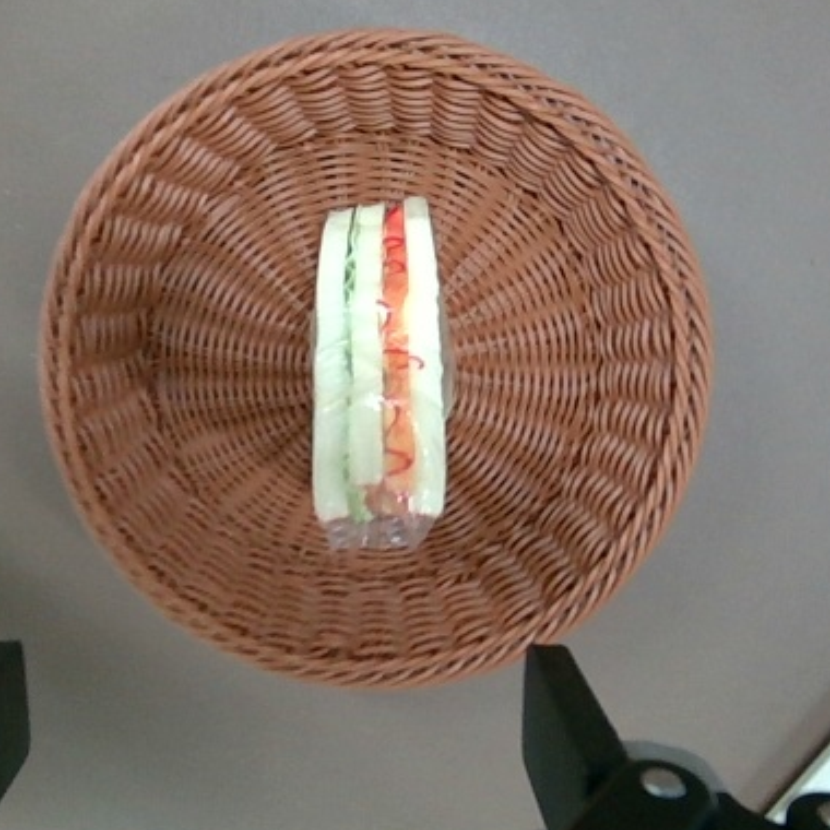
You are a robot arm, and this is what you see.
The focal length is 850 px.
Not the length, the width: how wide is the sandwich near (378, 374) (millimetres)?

52 millimetres

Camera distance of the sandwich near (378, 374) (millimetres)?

324 millimetres

